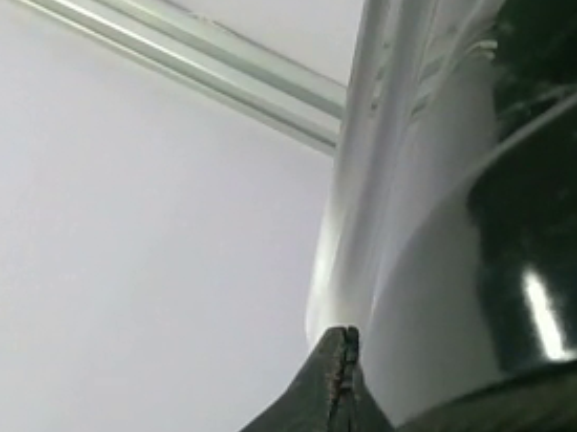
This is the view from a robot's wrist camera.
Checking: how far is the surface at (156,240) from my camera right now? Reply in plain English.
The distance between the lens and the surface at (156,240) is 475 millimetres.
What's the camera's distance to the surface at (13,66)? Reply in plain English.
Relative to the camera, the surface at (13,66) sits at a depth of 510 millimetres.
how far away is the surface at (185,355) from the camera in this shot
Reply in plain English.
The estimated depth of the surface at (185,355) from the camera is 450 millimetres.
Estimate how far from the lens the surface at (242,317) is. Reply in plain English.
From the lens, the surface at (242,317) is about 459 millimetres away.
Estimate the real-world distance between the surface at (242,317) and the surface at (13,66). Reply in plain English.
Between the surface at (242,317) and the surface at (13,66), the distance is 207 millimetres.
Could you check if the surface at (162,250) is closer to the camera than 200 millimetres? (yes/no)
No
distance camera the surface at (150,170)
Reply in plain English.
The surface at (150,170) has a depth from the camera of 491 millimetres.
